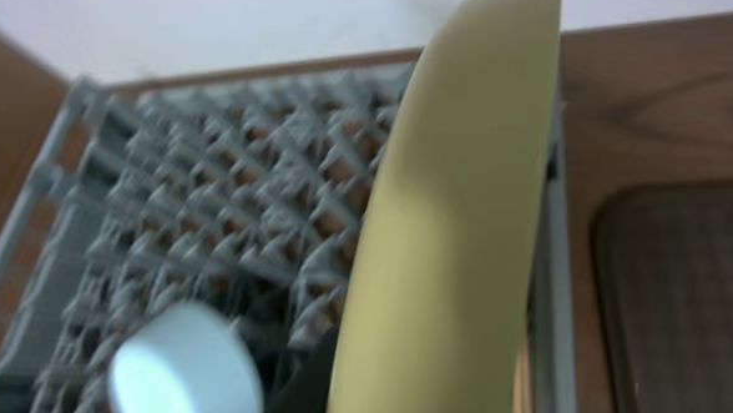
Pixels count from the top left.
How far away does point (65,13) sit from the point where this was shot? (Unit: centimeters) Number only. Answer: 48.8
Let me know whether point (344,381) is farther from the camera than 3 centimeters. Yes or no? Answer: yes
does point (292,24) sit closer to the lens than point (320,315) does
Yes or no? Answer: no
If I drew a straight line from point (292,24) to point (372,21), how long would it be? (Unit: centimeters) Number only. Answer: 9.0
From this vantage point, how far off is point (89,225)? (Unit: centimeters) Number only. Answer: 45.2
Checking: how far is point (89,225) from point (344,381)? (Unit: centimeters) Number only. Answer: 49.5
